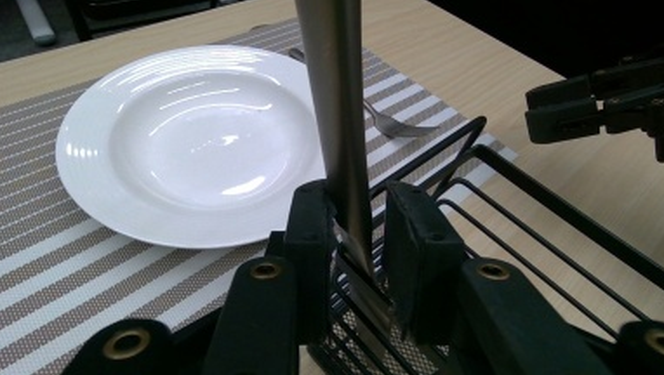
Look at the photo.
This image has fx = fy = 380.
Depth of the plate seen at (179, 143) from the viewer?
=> Its depth is about 29.9 cm.
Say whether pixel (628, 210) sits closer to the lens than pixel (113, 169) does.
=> no
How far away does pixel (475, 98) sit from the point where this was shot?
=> Its depth is about 40.2 cm.
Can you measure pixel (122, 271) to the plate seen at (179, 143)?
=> Approximately 11.1 cm.
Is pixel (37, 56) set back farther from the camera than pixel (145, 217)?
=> yes
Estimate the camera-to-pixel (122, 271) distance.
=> Approximately 23.3 cm.
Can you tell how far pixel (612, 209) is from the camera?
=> 32.0 cm.
